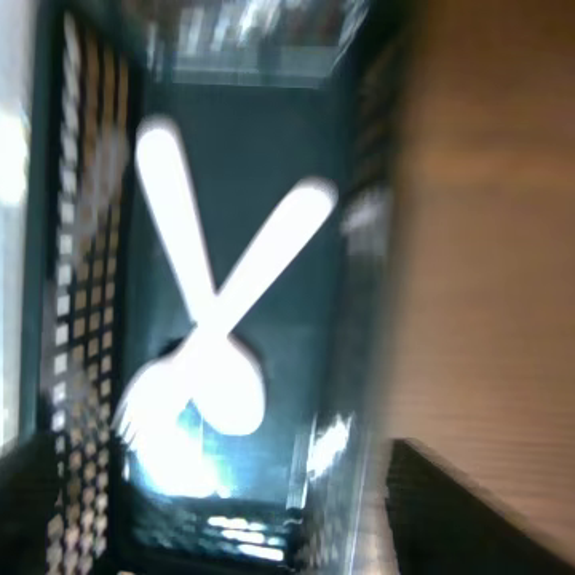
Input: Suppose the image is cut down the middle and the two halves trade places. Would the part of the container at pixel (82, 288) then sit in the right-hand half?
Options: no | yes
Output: yes
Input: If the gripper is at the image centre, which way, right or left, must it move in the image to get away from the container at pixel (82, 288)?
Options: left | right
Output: right
